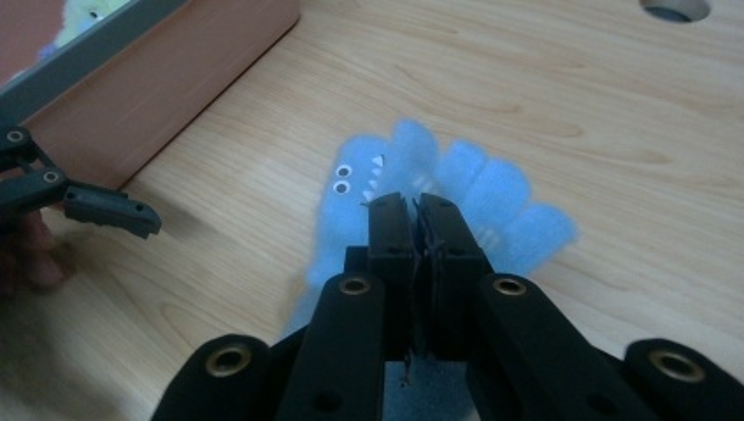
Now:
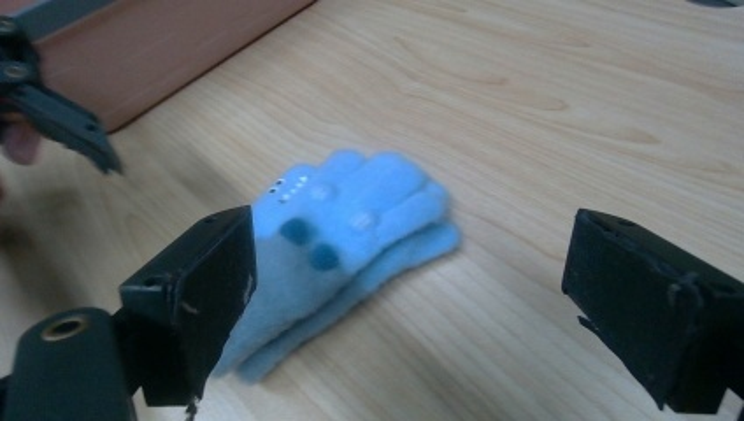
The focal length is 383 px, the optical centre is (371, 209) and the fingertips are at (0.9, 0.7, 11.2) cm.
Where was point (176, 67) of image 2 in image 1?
[165, 120]
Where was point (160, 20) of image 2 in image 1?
[148, 74]
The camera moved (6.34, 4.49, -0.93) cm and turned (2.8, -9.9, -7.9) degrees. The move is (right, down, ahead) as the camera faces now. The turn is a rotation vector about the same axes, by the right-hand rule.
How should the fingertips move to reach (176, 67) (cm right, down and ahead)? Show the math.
Same point in image 1: (165, 120)
Lens distortion: small
With the camera's turn undone = (165, 120) rotated by (-2.8, 9.9, 7.9) degrees = (257, 124)
Parallax in x = 257 - 176 = 81 px
Pixels from centre = 257 - 371 = -114 px
Depth = (focal length * move right - pixels from centre * move ahead) / parallax = (383 * 6.34 - (-114) * (-0.93)) / 81 = (2428.22 - 106.02) / 81 = 2322.2 / 81 = 28.7 cm
Right of the camera: about -14.8 cm
Down from the camera: about -10.8 cm
From the fingertips = (right, down, depth) - fingertips = (-14.8, -10.8, 28.7) - (0.9, 0.7, 11.2) = (-15.7, -11.5, 17.5) cm
Would the fingertips close on that exact spot? no
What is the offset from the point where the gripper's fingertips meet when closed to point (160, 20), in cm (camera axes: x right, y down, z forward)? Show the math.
Same point in image 1: (148, 74)
Lens distortion: small
With the camera's turn undone = (148, 74) rotated by (-2.8, 9.9, 7.9) degrees = (249, 82)
Parallax in x = 249 - 160 = 89 px
Pixels from centre = 249 - 371 = -122 px
Depth = (focal length * move right - pixels from centre * move ahead) / parallax = (383 * 6.34 - (-122) * (-0.93)) / 89 = (2428.22 - 113.46) / 89 = 2314.76 / 89 = 26.0 cm
Right of the camera: about -14.4 cm
Down from the camera: about -13.0 cm
From the fingertips = (right, down, depth) - fingertips = (-14.4, -13.0, 26.0) - (0.9, 0.7, 11.2) = (-15.3, -13.7, 14.8) cm
Would the fingertips close on that exact spot? no
